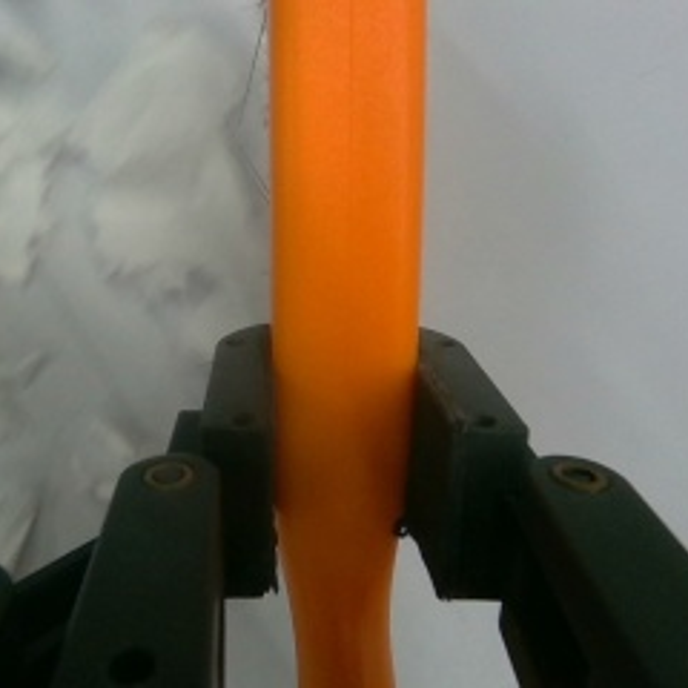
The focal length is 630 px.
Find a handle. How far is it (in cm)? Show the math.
Pixel: (348, 288)
Opposite edges: (273, 344), (417, 344)
Span in pixels = 417 - 273 = 144 px
Physical span ≈ 2.1 cm
Depth = focal length × physical span / span in pixels = 630 × 2.1 / 144 = 9.2 cm
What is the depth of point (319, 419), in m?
0.09
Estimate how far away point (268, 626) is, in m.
0.18
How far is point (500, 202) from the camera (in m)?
0.19
